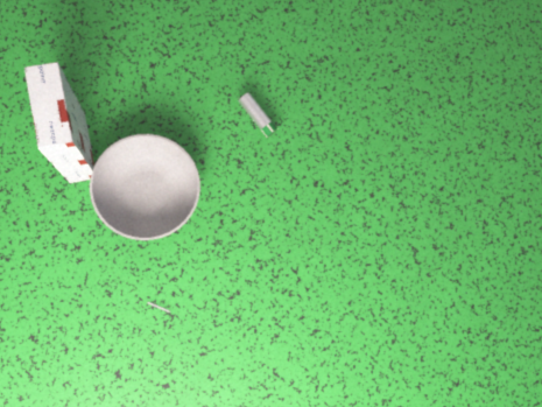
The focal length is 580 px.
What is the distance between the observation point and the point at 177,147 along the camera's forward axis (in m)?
0.81

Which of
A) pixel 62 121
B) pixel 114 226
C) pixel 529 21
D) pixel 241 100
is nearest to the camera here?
pixel 62 121

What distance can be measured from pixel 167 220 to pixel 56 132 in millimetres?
220

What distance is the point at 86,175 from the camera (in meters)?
0.80

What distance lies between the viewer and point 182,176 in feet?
2.73

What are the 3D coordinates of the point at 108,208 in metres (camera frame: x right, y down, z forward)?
(-0.225, 0.006, 0.804)

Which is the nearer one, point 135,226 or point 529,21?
point 135,226

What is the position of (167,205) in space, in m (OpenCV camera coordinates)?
(-0.149, 0.003, 0.831)

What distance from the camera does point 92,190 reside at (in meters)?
0.78

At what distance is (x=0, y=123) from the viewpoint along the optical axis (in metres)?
0.82

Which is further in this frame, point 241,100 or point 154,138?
point 241,100

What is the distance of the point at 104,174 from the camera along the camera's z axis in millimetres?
806

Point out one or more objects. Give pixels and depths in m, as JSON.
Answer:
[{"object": "bowl", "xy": [145, 187], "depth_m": 0.832}, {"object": "battery", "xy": [258, 114], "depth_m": 0.858}, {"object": "box", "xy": [60, 121], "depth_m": 0.652}]

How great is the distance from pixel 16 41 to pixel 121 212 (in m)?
0.30

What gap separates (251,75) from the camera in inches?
35.02

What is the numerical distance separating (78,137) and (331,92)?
0.39m

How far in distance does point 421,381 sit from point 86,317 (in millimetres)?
483

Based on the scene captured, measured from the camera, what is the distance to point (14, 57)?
84.2 cm
